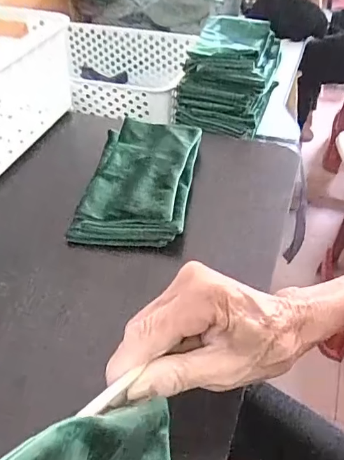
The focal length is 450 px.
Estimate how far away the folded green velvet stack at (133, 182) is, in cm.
47.3
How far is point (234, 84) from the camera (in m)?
0.617
